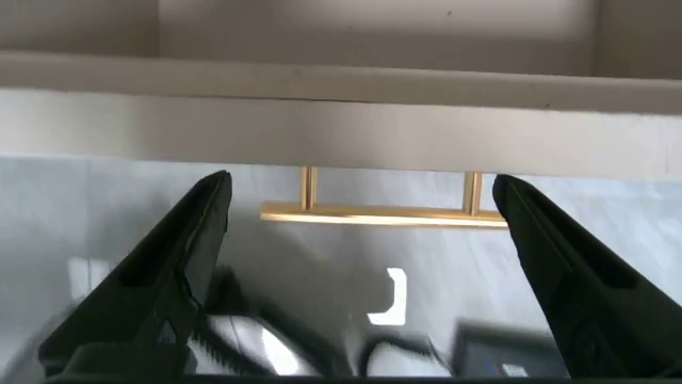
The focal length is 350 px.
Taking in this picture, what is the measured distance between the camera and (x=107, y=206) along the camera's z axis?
514 millimetres

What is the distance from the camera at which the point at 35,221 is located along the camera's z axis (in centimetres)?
49.7

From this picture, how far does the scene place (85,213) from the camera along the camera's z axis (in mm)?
509
